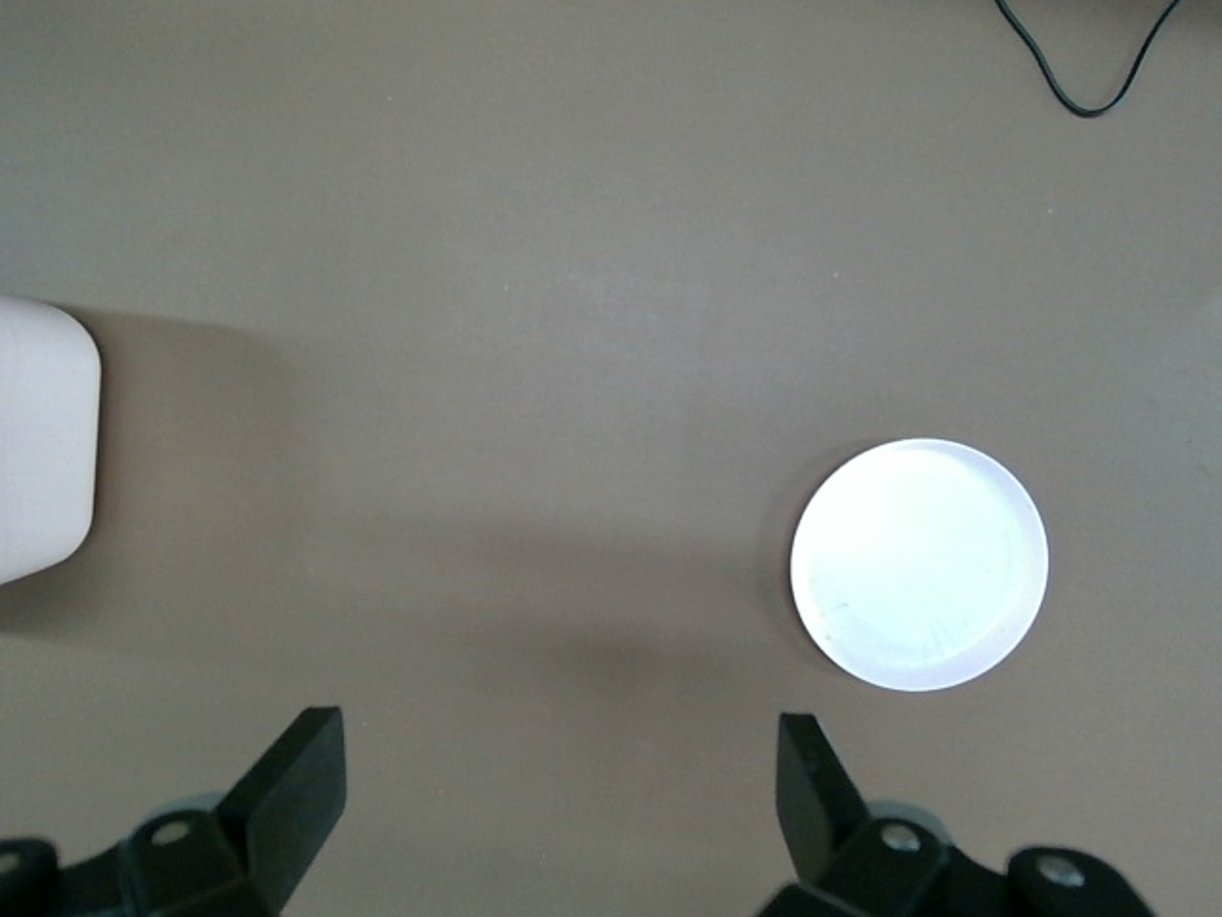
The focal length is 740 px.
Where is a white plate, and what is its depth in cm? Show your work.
Position in the image: (921, 564)
Edge pixels: (791, 565), (1047, 565)
Apparent size = 1047 - 791 = 256 px
Actual size ≈ 18.8 cm
Distance from the camera = focal length * actual size / apparent size = 740 * 18.8 / 256 = 54.3 cm
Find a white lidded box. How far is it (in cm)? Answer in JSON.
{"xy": [39, 469], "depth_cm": 48.3}
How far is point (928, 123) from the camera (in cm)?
52.5
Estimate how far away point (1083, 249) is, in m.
0.53
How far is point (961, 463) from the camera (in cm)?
53.6
